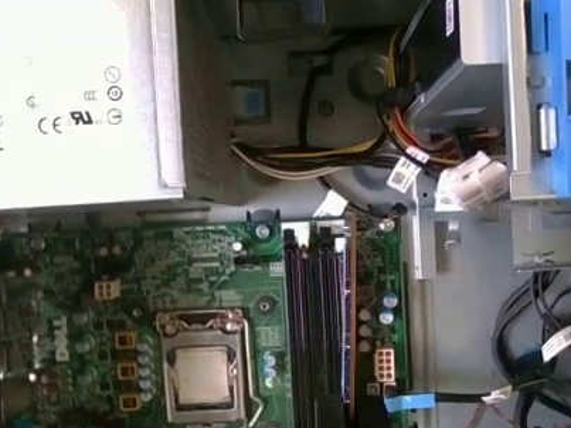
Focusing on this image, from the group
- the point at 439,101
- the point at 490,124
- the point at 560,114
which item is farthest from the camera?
the point at 490,124

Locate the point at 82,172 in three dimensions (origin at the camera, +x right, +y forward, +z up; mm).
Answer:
(-66, 186, 14)

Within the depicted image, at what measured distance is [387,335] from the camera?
322mm

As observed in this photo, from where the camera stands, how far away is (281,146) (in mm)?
335

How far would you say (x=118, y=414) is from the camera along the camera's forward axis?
33.0 cm

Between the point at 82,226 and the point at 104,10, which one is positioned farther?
the point at 82,226

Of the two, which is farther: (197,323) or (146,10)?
(197,323)

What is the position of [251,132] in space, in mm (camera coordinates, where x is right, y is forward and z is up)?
(-20, 337, 48)

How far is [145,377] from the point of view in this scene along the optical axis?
0.328 m

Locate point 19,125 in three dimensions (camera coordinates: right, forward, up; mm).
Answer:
(-87, 187, 29)

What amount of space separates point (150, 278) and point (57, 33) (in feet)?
0.566

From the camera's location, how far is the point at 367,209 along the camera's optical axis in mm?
334

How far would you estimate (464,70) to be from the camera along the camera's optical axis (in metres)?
0.188

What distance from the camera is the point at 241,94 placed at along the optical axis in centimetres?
33.8

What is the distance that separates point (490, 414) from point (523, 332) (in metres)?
0.055

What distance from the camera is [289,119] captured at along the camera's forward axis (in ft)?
1.105

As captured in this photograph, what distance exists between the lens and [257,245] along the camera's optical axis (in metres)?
0.328

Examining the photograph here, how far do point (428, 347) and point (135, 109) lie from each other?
9.29 inches

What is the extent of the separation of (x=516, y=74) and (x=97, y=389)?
0.283 metres

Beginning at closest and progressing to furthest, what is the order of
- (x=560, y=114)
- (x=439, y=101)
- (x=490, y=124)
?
(x=560, y=114) → (x=439, y=101) → (x=490, y=124)

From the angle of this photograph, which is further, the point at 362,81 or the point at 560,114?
the point at 362,81

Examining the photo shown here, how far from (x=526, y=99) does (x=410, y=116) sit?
4.22 inches

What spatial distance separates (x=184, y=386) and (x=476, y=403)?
0.557 ft
